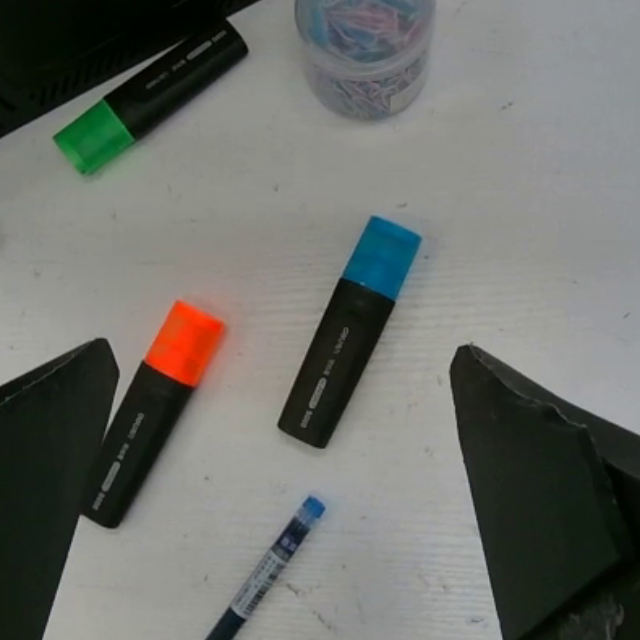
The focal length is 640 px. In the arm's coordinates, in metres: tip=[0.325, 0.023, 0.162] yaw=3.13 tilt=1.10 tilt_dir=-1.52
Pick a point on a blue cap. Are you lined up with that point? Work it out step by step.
Blue cap: pixel (383, 258)
Spot straight below the gripper: (328, 391)
Offset right in the image ≈ 0.024 m
Offset up in the image ≈ 0.058 m
Image right, in the arm's axes = (cos(yaw), sin(yaw)) = (cos(3.13), sin(3.13)) = (-1.000, 0.012)
Image up, in the arm's axes = (-sin(yaw), cos(yaw)) = (-0.012, -1.000)
Move = offset right * image right + offset up * image up = 0.024 * (-1.000, 0.012) + 0.058 * (-0.012, -1.000) = (-0.025, -0.058) m
Target = tip + move = (0.325, 0.023) + (-0.025, -0.058) = (0.300, -0.035) m
Length of the move = sqrt((-0.025)^2 + (-0.058)^2) = 0.063 m
Lined up (within 0.02 m)? 0.063 >= 0.02, so no
